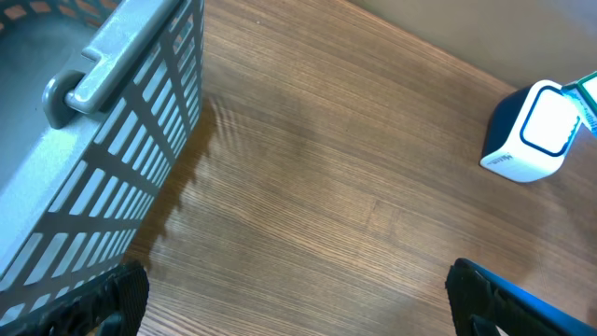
The spot at <343, 269> is at a depth of 38.6 cm.
Measured from the camera, the spot at <475, 139> is 46.7 cm away.
The extra depth of the spot at <299, 152> over the spot at <188, 16> is 21.6 cm.
